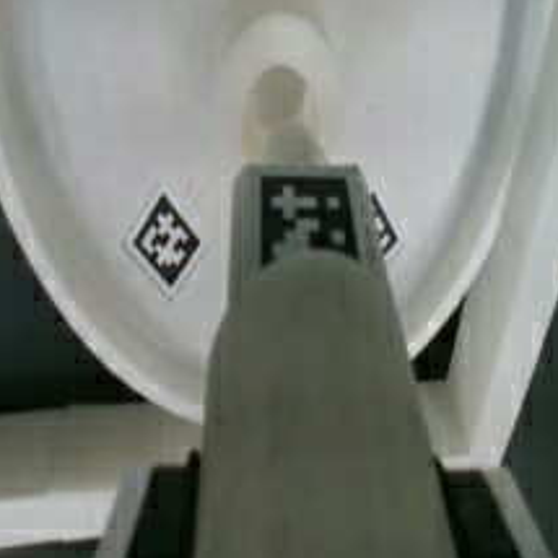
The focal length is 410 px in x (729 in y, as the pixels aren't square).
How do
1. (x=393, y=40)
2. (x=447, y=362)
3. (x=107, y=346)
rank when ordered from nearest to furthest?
(x=393, y=40), (x=107, y=346), (x=447, y=362)

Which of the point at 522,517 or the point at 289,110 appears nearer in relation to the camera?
the point at 522,517

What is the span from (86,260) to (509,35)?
17.2cm

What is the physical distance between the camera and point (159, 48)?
144mm

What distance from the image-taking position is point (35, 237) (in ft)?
0.494

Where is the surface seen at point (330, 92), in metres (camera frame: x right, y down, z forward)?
(0.016, -0.033, 0.128)

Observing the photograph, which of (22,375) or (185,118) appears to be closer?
(185,118)

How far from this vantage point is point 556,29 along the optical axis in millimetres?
142

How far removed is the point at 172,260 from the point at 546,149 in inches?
5.84

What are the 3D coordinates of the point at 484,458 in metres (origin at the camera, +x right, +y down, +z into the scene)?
(0.105, 0.051, 0.208)

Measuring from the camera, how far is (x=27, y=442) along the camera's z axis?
196 mm

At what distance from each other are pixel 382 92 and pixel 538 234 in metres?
0.069

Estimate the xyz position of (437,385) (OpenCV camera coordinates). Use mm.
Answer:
(87, 33, 224)

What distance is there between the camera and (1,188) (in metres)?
0.145

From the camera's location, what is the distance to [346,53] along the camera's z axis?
0.496 ft

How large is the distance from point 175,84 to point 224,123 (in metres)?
0.031

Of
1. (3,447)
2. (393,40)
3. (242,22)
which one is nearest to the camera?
(242,22)

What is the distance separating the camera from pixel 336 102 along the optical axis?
0.131 metres

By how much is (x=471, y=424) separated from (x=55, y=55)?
7.96 inches

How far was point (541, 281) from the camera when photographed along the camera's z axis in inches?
6.58

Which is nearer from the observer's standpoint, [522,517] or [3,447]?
[522,517]

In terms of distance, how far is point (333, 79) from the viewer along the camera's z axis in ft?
0.416

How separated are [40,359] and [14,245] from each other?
3.6cm
